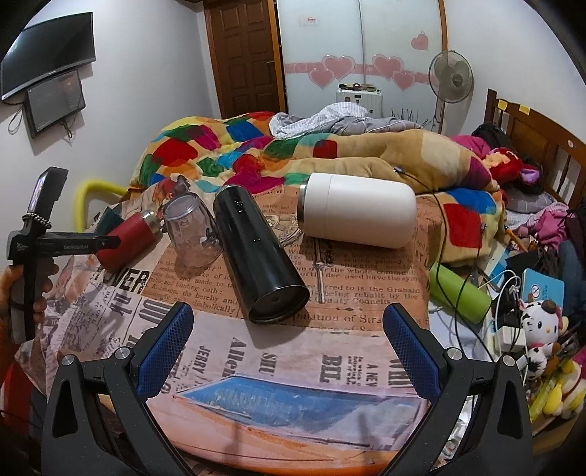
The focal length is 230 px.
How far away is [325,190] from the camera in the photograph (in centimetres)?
24.7

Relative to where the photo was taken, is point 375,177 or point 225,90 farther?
point 225,90

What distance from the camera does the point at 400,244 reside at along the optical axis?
0.245 m

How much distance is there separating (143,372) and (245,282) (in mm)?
148

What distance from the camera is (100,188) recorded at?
104.0 centimetres

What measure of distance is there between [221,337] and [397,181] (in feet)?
1.741

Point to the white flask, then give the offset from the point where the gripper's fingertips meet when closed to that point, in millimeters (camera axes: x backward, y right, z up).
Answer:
[359, 216], offset (-109, 79, 65)

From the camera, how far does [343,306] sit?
230 millimetres

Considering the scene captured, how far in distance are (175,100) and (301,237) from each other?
2252 millimetres

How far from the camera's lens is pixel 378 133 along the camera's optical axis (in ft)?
1.884

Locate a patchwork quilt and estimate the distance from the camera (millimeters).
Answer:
(293, 153), 706 millimeters

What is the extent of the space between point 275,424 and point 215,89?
3.074 metres

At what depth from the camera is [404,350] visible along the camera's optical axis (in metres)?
0.086

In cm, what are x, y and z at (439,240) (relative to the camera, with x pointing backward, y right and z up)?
(-40.5, 32.8, 0.5)

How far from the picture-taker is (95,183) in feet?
3.240

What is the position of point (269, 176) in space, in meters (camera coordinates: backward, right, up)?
(-0.635, -0.048, 0.190)

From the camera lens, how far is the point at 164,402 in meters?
0.166

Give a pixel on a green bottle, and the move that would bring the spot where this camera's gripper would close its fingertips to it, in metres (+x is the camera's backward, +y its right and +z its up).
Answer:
(455, 291), offset (-0.210, 0.324, -0.058)

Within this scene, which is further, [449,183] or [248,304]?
[449,183]

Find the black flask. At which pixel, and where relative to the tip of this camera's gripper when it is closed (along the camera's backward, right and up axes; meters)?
(260,256), offset (-0.087, -0.026, 0.023)

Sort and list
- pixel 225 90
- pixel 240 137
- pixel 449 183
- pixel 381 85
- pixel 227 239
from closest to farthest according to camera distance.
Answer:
pixel 227 239
pixel 449 183
pixel 240 137
pixel 381 85
pixel 225 90
